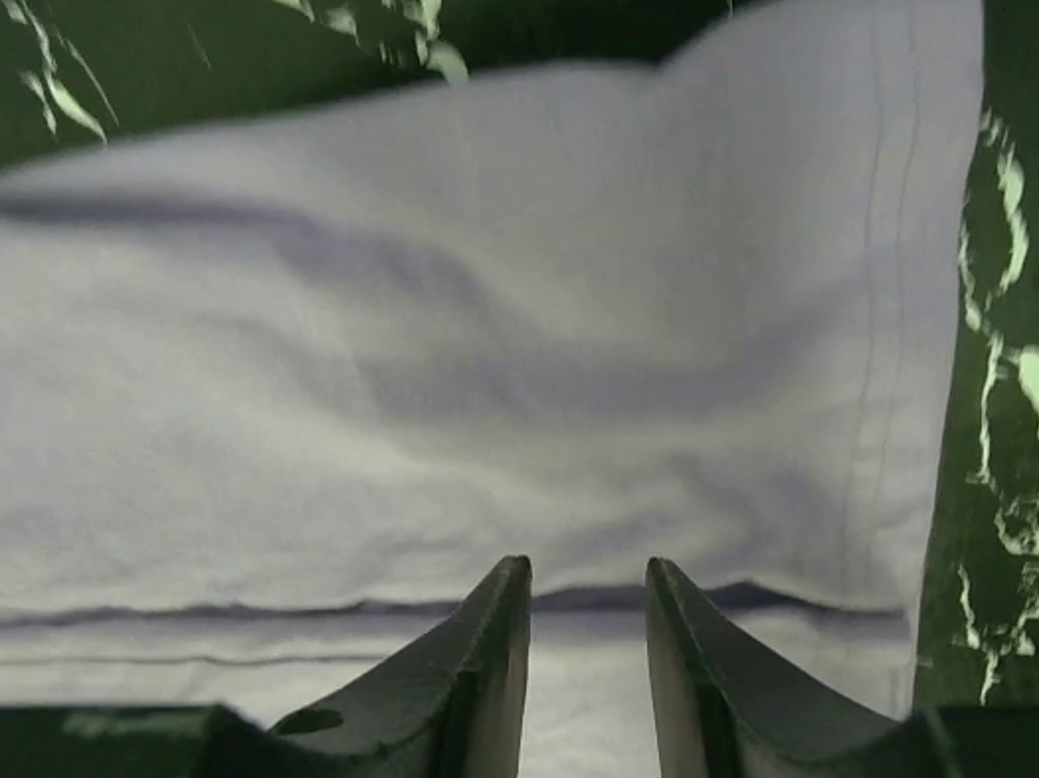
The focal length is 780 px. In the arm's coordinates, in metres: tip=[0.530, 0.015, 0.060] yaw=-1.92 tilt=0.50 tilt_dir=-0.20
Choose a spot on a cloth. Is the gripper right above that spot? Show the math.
Cloth: at (588, 319)
Going straight down, the gripper lands at: (602, 487)
Gap right in the picture ≈ -0.002 m
Gap up in the picture ≈ 0.042 m
Picture right, in the arm's axes = (cos(yaw), sin(yaw)) = (cos(-1.92), sin(-1.92)) = (-0.342, -0.940)
Picture up, in the arm's axes = (-sin(yaw), cos(yaw)) = (0.940, -0.342)
Move = gap right · picture right + gap up · picture up = -0.002 · (-0.342, -0.940) + 0.042 · (0.940, -0.342) = (0.040, -0.012) m
Target = tip + move = (0.530, 0.015) + (0.040, -0.012) = (0.570, 0.003) m
Distance to move = √(0.040² + (-0.012)²) = 0.042 m
Lined up (within 0.02 m)? 0.042 ≥ 0.02, so no
